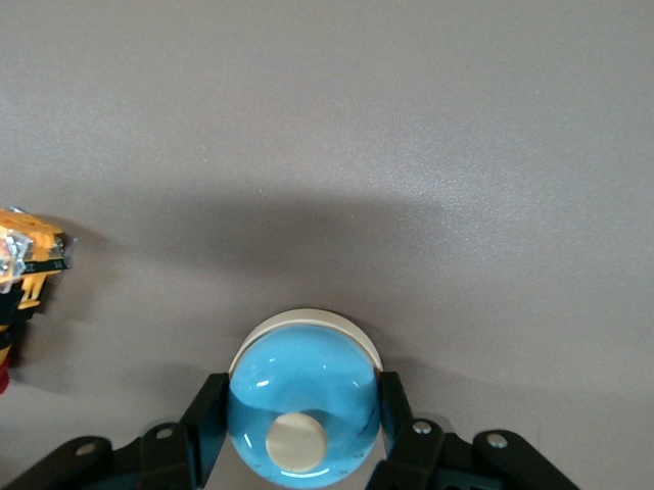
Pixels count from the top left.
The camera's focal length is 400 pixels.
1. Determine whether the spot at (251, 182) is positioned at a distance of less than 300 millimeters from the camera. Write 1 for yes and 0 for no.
1
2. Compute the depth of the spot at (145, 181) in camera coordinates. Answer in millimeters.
The spot at (145, 181) sits about 169 millimeters away.
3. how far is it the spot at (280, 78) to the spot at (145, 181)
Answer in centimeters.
7.2 centimeters or so.
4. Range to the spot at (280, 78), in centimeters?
Its depth is about 16.1 centimeters.
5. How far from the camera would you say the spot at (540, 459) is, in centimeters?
9.7 centimeters, roughly.
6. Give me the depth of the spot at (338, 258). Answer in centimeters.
Estimated at 16.5 centimeters.
